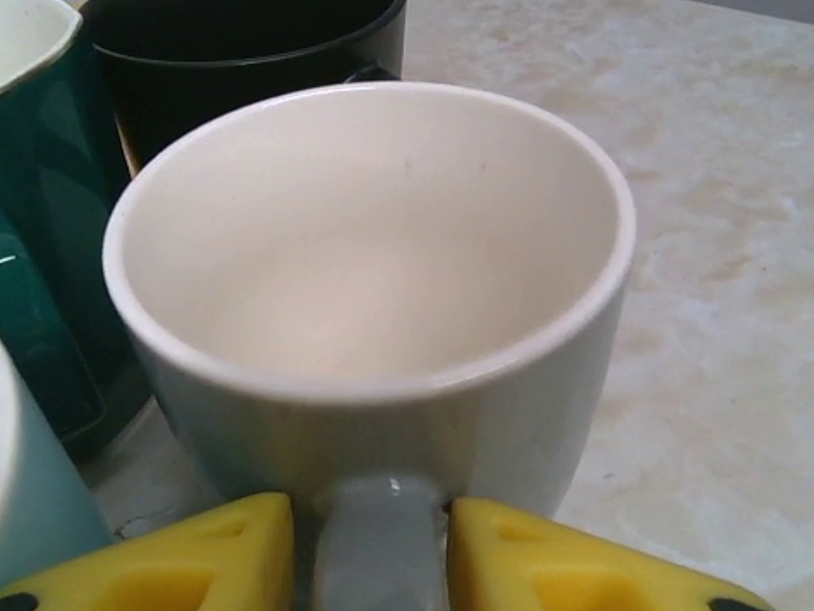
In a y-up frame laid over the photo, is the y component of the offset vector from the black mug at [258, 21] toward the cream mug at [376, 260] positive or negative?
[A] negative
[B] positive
A

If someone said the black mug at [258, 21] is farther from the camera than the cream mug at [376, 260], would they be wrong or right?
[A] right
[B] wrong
A

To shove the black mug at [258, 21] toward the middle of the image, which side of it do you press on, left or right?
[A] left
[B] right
A

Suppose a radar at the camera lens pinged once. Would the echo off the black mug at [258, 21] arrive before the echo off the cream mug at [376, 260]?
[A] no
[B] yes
A

